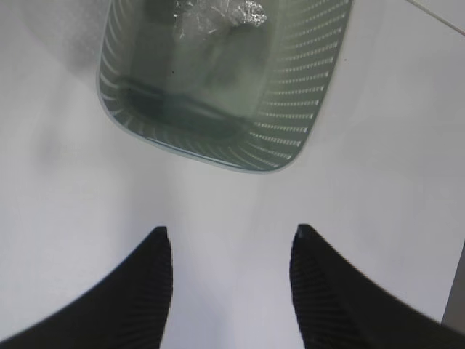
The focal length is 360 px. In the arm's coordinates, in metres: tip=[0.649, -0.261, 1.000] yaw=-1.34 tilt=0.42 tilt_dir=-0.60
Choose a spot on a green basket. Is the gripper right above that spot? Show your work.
Green basket: at (305, 87)
Going straight down, the gripper lands at: (153, 156)
Gap right in the image ≈ 0.115 m
Gap up in the image ≈ 0.057 m
Image right, in the arm's axes = (cos(yaw), sin(yaw)) = (cos(-1.34), sin(-1.34)) = (0.229, -0.973)
Image up, in the arm's axes = (-sin(yaw), cos(yaw)) = (0.973, 0.229)
Move = gap right × image right + gap up × image up = 0.115 × (0.229, -0.973) + 0.057 × (0.973, 0.229) = (0.082, -0.099) m
Target = tip + move = (0.649, -0.261) + (0.082, -0.099) = (0.731, -0.360) m
Length of the move = √(0.082² + (-0.099)²) = 0.129 m
Lined up (within 0.02 m)? 0.129 ≥ 0.02, so no
